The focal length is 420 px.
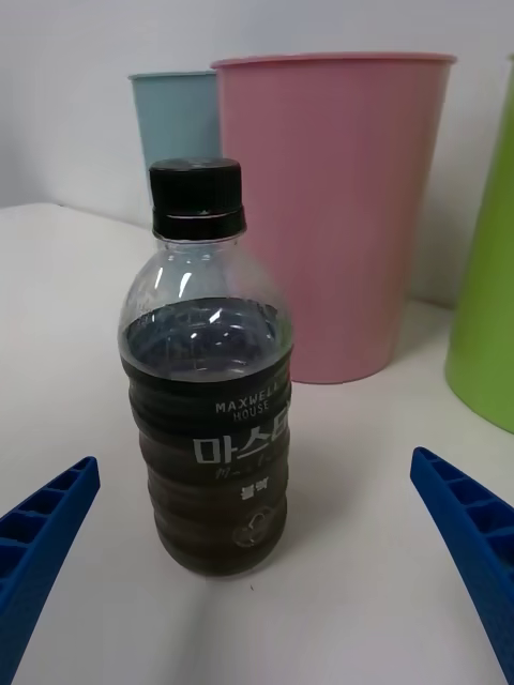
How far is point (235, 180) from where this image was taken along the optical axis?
13.3cm

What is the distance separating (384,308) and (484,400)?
96 mm

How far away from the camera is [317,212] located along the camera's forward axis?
269mm

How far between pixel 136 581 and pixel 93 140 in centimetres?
74.8

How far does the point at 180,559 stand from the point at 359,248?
0.216m

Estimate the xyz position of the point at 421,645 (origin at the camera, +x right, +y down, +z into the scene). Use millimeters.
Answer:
(72, 128, 177)

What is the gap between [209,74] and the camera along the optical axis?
1.186 feet

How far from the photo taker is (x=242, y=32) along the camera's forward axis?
48.0 centimetres

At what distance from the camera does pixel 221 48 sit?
505 millimetres

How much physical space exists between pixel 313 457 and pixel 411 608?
100mm

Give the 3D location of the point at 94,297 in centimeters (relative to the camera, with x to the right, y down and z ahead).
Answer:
(-18.5, -5.7, 49.3)

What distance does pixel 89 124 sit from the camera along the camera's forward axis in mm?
723

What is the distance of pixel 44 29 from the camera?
69.5 cm

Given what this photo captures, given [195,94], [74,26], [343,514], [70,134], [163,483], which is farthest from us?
[70,134]

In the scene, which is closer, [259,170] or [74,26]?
[259,170]

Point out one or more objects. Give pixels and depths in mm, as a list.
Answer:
- bottle [207,375]: 141 mm

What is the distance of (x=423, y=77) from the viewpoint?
0.774 feet

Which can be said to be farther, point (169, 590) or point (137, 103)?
point (137, 103)
